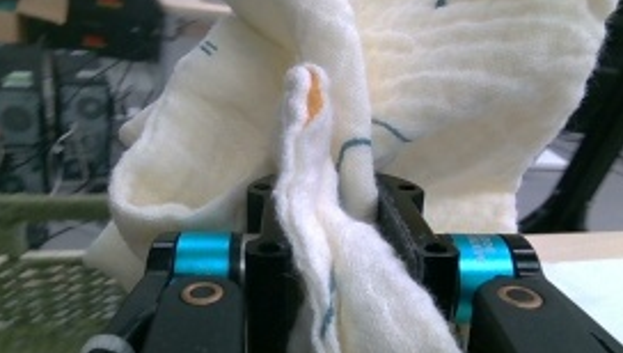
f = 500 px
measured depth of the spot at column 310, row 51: 0.13 metres
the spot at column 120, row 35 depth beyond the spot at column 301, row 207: 2.48 metres
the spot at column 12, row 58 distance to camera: 1.50 metres
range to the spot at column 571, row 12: 0.13 metres
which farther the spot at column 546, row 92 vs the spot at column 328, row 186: The spot at column 546, row 92
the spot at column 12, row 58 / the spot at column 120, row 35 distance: 1.14 metres
